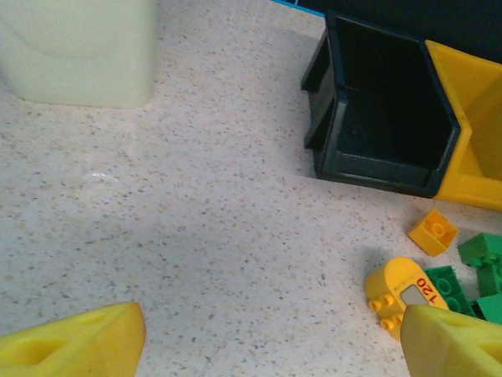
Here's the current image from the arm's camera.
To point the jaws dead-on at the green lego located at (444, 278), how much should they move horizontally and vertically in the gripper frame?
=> right by 147 mm and down by 111 mm
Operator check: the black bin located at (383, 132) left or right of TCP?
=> right
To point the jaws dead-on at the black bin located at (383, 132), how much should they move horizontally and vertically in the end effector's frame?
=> right by 128 mm and down by 28 mm
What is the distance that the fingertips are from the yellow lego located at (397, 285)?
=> approx. 181 mm
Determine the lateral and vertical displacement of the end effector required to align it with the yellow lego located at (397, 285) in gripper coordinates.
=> right by 94 mm and down by 94 mm
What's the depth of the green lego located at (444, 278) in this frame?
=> approx. 277 mm
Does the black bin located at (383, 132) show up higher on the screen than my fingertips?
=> yes
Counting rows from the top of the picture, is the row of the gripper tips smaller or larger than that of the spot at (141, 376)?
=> smaller
